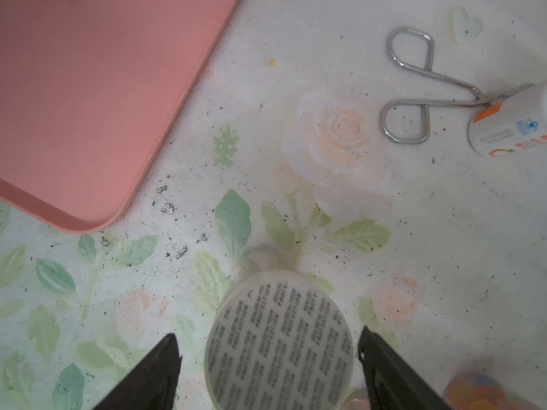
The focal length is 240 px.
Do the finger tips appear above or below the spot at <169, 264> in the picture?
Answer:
Below.
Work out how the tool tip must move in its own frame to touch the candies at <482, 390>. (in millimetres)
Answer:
Right by 174 mm, down by 126 mm, forward by 52 mm.
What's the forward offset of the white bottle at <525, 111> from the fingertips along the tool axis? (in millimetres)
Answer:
127 mm.
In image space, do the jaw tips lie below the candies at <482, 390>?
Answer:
No.
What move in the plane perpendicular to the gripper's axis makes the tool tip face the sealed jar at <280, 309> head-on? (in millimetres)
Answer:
Right by 3 mm, up by 13 mm.
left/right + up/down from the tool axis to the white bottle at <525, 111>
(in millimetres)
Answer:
Right by 187 mm, up by 69 mm.
